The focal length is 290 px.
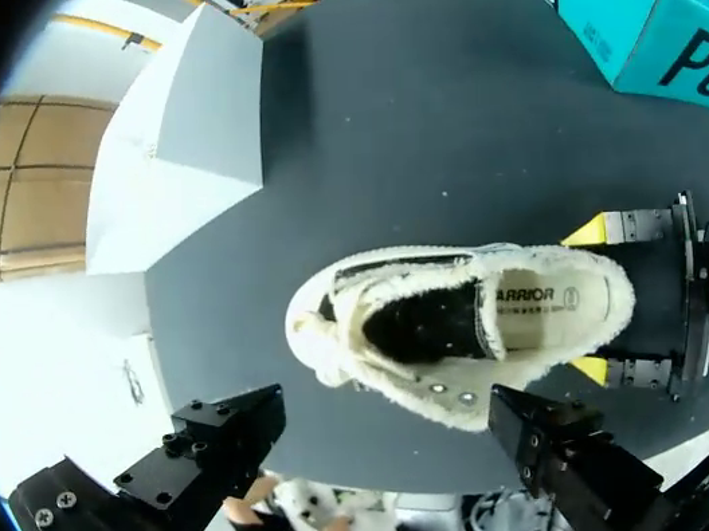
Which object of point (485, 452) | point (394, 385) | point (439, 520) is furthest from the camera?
point (439, 520)

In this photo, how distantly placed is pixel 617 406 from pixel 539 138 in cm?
24.4

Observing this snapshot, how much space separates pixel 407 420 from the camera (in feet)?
0.753

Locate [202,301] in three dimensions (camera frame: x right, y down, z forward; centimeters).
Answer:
(-22.0, 4.6, 36.3)

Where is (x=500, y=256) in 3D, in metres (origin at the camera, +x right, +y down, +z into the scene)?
(0.067, -0.005, 0.118)

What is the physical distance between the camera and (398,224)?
0.237 metres

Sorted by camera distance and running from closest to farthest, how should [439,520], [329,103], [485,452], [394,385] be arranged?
[394,385] → [485,452] → [329,103] → [439,520]

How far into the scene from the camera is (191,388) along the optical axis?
15.60 inches

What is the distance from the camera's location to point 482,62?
20.1cm

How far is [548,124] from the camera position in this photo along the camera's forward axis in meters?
0.177

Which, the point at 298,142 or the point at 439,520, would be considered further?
the point at 439,520

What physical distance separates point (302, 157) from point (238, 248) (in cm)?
13.2

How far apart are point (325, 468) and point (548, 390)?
0.856 feet

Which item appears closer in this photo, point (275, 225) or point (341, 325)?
point (341, 325)

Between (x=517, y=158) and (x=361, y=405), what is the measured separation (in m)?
0.264

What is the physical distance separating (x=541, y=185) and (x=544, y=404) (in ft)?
0.597

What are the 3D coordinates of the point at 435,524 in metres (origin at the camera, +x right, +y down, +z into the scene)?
(0.238, 0.837, 0.600)

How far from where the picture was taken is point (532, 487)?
51mm

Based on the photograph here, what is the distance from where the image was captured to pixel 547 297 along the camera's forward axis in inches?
6.43

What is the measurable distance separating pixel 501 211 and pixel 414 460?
0.244 meters

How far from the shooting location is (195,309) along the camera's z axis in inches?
14.66

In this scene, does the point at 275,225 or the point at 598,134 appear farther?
the point at 275,225

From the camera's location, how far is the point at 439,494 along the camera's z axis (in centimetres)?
21.1
